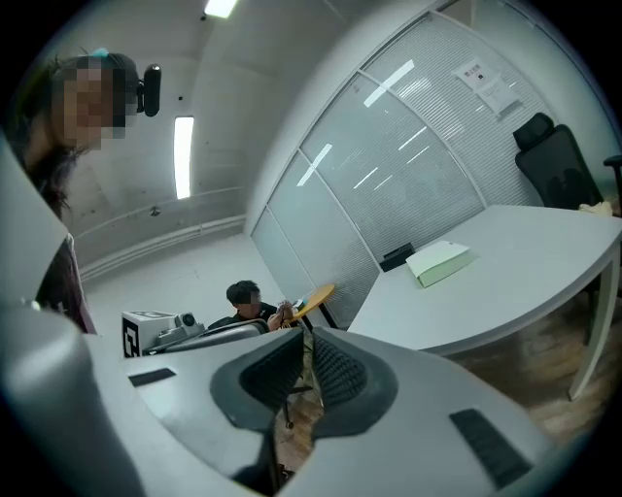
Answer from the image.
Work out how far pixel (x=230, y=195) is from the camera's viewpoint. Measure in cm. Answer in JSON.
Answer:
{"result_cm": 263.8}
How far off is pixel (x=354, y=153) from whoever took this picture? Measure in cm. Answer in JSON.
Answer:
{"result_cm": 113.9}
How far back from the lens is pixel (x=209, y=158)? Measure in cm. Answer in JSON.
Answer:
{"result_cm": 186.4}
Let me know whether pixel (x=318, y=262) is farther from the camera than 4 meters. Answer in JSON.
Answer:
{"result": false}
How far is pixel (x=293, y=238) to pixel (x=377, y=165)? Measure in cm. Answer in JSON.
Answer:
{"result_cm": 134.7}
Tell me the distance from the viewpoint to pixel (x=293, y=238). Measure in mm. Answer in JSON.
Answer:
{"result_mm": 2005}
